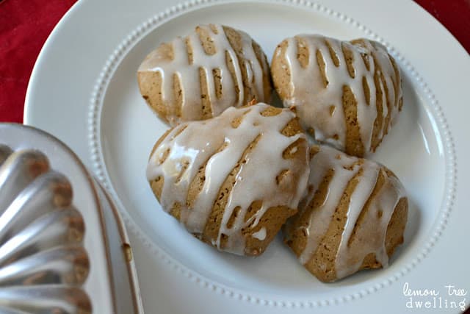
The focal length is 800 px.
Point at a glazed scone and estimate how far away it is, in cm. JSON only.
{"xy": [232, 176], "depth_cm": 39.1}
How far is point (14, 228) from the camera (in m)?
0.327
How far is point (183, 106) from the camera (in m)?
0.427
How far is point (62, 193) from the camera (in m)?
0.327
